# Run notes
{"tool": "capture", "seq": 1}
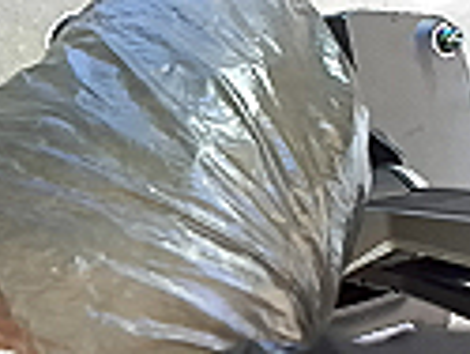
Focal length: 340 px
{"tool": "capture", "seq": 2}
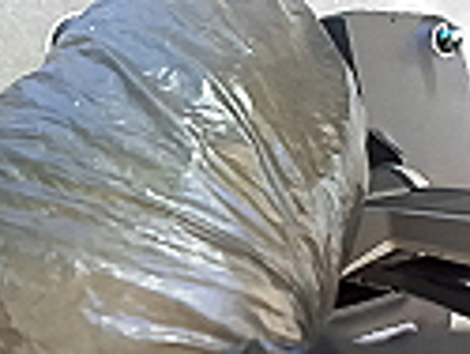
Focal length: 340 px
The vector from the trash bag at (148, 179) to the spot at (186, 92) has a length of 4.2 centimetres.
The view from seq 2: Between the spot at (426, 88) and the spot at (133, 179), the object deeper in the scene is the spot at (426, 88).
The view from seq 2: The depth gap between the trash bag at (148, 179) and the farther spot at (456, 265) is 14.1 centimetres.
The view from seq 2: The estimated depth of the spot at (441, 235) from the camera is 27.6 centimetres.
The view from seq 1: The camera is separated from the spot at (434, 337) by 13.3 centimetres.
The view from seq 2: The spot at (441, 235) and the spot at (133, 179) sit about 24.9 centimetres from each other.
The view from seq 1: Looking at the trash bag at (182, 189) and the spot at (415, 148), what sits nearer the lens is the trash bag at (182, 189).
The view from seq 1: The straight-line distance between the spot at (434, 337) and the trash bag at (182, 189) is 11.0 centimetres.
